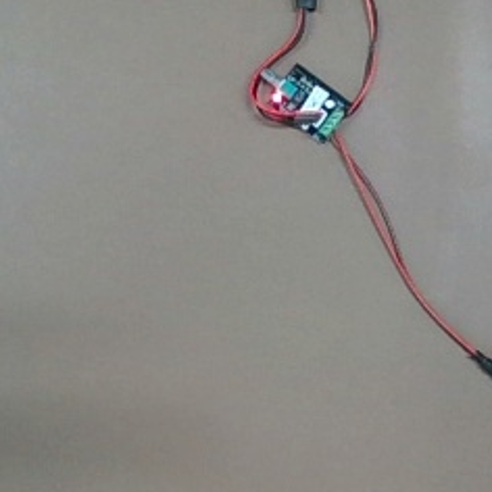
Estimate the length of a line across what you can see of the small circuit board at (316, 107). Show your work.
Actual size ≈ 5.1 cm
Opposite edges: (282, 79), (338, 126)
Size in the image = √((338 − 282)² + (126 − 79)²) = 73 px
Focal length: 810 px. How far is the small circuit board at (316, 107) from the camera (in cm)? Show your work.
Distance from the camera = focal length × actual size ÷ size in the image = 810 × 5.1 ÷ 73 = 56.6 cm
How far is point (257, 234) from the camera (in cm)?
58.5
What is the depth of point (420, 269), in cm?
59.0
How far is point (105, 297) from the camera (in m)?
0.587
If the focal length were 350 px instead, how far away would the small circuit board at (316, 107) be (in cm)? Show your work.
Distance from the camera = focal length × actual size ÷ size in the image = 350 × 5.1 ÷ 73 = 24.5 cm
